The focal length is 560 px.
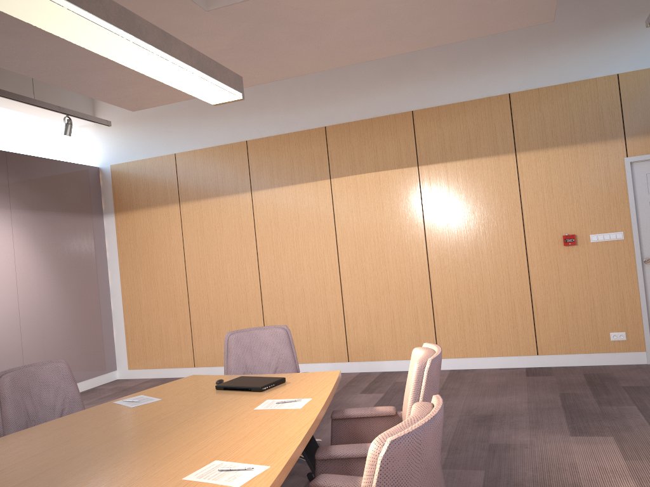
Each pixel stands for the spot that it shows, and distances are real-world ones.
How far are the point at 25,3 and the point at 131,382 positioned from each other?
6.53m

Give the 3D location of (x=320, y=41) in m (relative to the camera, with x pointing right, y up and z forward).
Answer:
(-0.04, 1.57, 4.37)

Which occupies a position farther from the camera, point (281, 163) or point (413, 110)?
point (281, 163)

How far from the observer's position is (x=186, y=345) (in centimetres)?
761

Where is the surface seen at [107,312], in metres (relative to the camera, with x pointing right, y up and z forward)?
(-3.06, -0.98, 7.93)

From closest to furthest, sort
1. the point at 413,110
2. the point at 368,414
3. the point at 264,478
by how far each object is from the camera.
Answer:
the point at 264,478
the point at 368,414
the point at 413,110

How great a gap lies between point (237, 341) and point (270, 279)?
10.4 ft

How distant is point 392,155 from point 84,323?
460 centimetres

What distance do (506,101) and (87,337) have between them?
238 inches

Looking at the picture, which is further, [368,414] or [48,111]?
[48,111]

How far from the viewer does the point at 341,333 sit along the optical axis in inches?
272

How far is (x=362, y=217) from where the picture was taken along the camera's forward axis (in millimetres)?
6797

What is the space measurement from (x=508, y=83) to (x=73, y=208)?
5697 millimetres

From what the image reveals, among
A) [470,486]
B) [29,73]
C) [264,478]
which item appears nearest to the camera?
[264,478]

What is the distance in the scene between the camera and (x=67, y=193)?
7.45 metres

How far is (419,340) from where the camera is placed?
6.58 meters

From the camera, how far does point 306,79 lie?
7035 millimetres

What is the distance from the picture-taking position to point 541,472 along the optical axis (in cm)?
340

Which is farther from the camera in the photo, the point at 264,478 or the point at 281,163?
the point at 281,163

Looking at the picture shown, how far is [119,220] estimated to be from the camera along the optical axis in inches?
313

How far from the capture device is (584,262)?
6007 millimetres

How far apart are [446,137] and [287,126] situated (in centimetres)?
199

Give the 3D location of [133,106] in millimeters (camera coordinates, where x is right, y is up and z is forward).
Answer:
(-1893, 1353, 5568)
